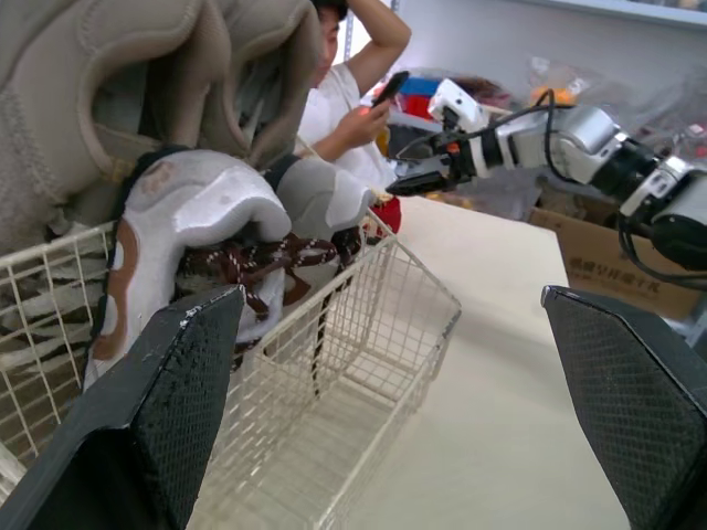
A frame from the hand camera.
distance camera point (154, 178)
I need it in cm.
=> 17.1 centimeters
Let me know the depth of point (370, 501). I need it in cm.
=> 29.4 centimeters
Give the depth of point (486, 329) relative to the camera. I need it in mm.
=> 487 millimeters
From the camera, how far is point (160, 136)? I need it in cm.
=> 20.8 centimeters
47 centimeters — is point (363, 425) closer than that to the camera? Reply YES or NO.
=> YES
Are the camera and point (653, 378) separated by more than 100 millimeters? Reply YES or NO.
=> NO
